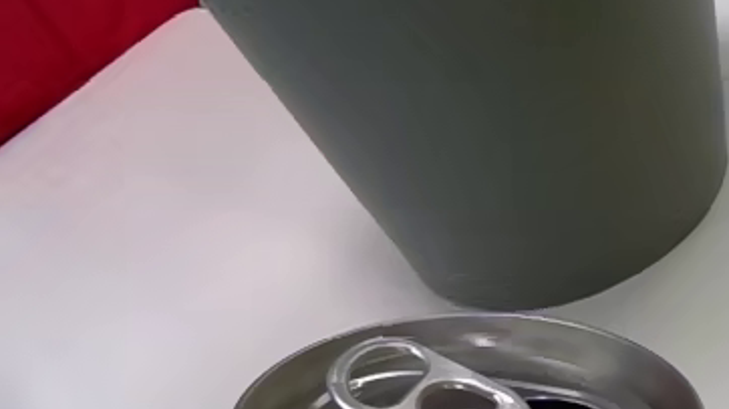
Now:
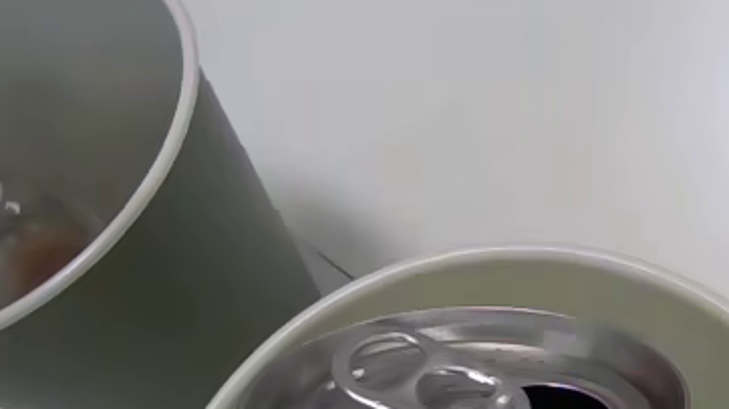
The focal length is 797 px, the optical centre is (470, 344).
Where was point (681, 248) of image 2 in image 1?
out of view
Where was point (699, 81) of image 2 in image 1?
out of view
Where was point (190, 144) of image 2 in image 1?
out of view
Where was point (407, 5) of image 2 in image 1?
out of view
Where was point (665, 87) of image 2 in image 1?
out of view
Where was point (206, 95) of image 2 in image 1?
out of view
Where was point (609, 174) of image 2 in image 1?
out of view
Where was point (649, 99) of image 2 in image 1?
out of view
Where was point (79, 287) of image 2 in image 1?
out of view
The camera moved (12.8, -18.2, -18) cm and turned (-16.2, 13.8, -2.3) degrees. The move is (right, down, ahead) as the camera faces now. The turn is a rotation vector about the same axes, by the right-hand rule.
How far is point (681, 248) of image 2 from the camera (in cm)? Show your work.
In image 1: out of view, so can't triangulate
Depth by eye ≈ 49.0 cm
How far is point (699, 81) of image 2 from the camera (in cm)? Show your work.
In image 1: out of view, so can't triangulate
Depth by eye ≈ 53.9 cm
